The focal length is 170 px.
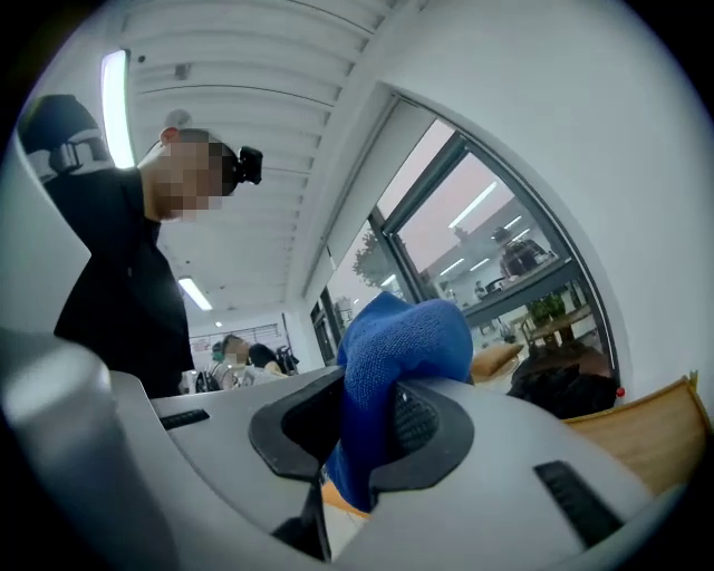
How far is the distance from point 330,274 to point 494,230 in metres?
1.780

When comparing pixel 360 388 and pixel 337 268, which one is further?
pixel 337 268

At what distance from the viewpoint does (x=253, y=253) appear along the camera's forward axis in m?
2.213

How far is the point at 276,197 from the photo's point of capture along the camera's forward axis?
5.425ft

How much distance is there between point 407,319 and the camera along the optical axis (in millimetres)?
94

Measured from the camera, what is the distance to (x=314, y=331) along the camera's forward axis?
3.157 m

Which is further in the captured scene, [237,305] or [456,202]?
[237,305]

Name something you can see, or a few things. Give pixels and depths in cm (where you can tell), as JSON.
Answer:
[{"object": "ceiling lamp", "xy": [115, 95]}, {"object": "cloth", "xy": [396, 357], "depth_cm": 8.2}]

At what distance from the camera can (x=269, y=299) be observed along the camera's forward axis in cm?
340.3

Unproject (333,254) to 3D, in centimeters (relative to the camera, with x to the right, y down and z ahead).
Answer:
(-38.2, -33.3, 196.1)

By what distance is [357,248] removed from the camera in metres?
1.691

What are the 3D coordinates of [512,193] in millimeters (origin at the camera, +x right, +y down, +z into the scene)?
(678, -413, 574)

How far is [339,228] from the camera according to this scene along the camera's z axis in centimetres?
175.3

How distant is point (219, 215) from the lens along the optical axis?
4.895ft

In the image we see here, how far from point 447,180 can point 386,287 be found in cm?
92.9

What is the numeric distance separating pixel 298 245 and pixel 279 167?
3.628ft

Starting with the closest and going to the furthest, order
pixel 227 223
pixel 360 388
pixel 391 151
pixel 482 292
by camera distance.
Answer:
1. pixel 360 388
2. pixel 482 292
3. pixel 391 151
4. pixel 227 223

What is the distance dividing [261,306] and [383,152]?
3.625m
